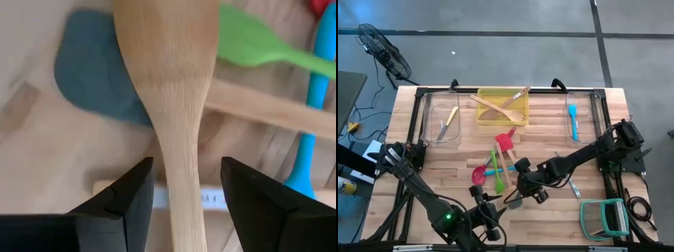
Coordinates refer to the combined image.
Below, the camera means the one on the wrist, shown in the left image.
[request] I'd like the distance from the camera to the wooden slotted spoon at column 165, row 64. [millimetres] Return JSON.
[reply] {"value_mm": 125}
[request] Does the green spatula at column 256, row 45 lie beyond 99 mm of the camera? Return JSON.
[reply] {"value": true}
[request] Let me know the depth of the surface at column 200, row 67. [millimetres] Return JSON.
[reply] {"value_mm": 126}
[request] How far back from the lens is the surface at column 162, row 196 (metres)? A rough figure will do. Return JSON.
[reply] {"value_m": 0.14}
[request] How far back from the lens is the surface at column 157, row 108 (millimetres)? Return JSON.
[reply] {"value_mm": 128}
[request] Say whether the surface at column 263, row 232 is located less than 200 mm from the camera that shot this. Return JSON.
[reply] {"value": true}
